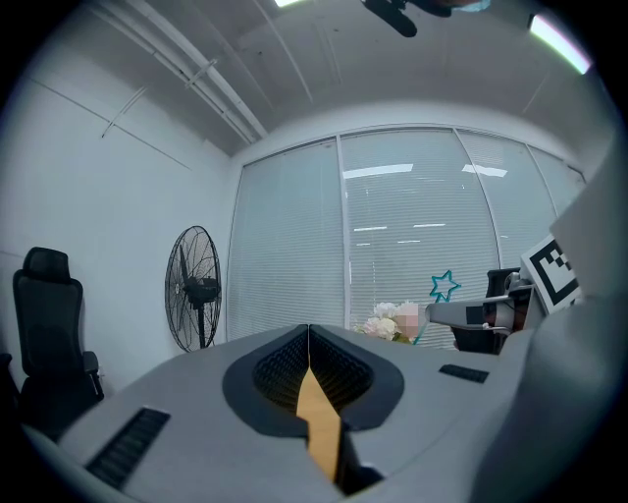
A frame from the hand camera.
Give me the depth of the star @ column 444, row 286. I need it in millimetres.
743 millimetres.
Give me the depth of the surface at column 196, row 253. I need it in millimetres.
872 millimetres.
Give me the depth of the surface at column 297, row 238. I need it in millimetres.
1131 millimetres.
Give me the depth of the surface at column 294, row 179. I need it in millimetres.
1245 millimetres.
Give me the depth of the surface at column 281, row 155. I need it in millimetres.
1366 millimetres.
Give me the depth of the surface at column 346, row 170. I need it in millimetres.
1097 millimetres.
